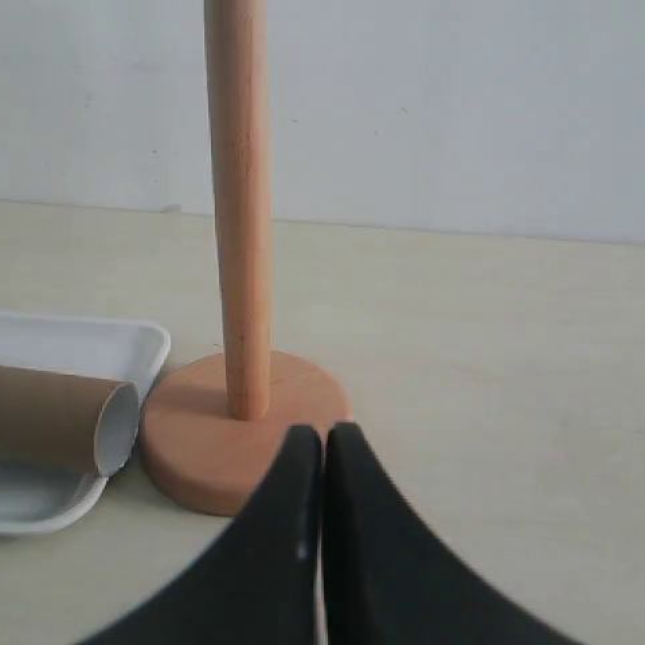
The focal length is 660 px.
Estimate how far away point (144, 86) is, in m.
0.635
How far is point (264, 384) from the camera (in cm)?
38.1
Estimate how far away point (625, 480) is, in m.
0.387
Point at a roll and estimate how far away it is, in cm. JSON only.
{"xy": [70, 422], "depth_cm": 33.8}
